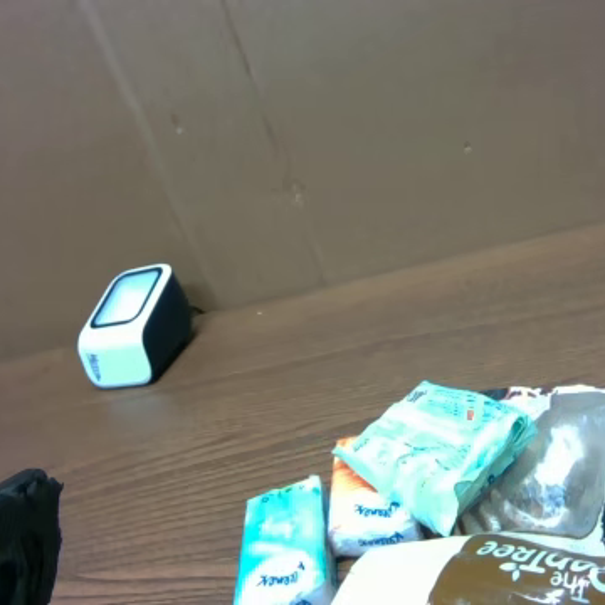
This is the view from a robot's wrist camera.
Question: Estimate the white barcode scanner's real width, not how big it looks in the image. No need to be exact. Answer in a sentence.
Answer: I'd put it at 143 mm.

Question: Camera distance of the small teal pack at pixel (284, 568)? No need to be exact. Answer in a sentence.
Answer: The small teal pack at pixel (284, 568) sits about 282 mm away.

Question: From this vantage point, how far off is the packet at pixel (447, 437)? No need to be exact. Tell me briefly.
Answer: Looks like 288 mm.

